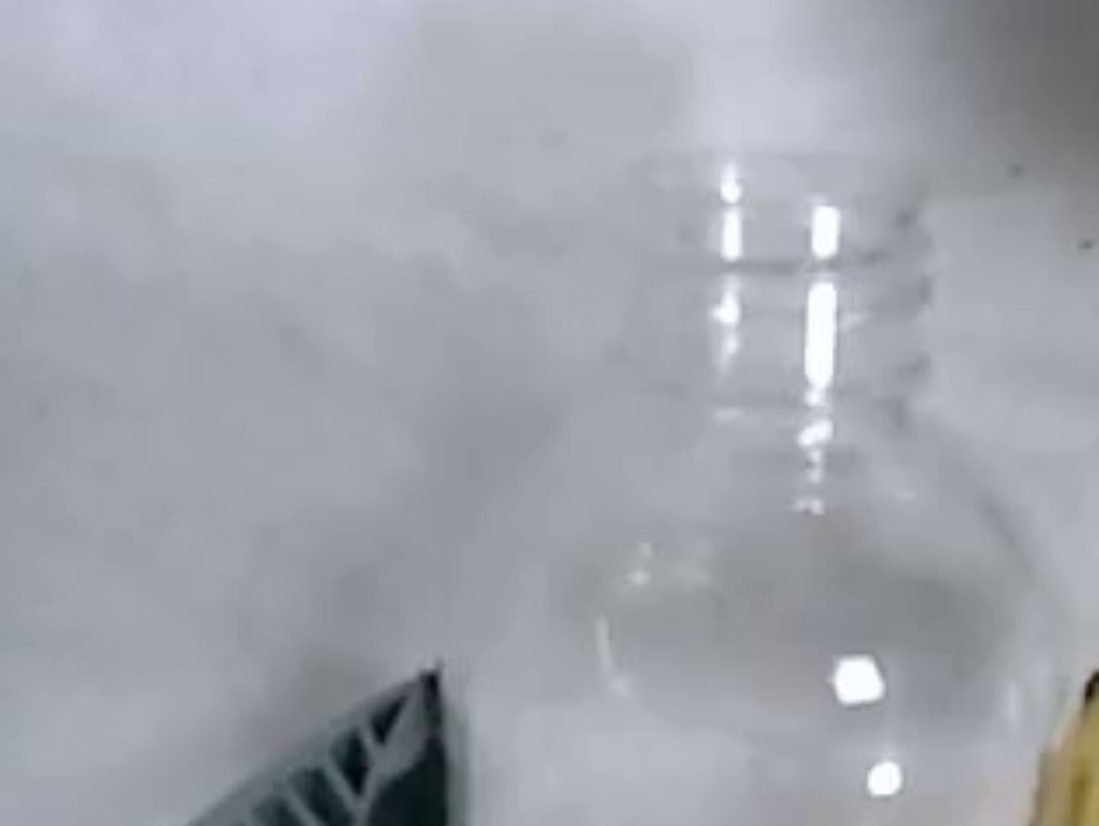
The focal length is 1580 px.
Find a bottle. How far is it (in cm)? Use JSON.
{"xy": [757, 670], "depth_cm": 11.2}
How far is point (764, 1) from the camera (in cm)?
10.9
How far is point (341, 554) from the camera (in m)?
0.124
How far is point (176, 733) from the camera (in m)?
0.130
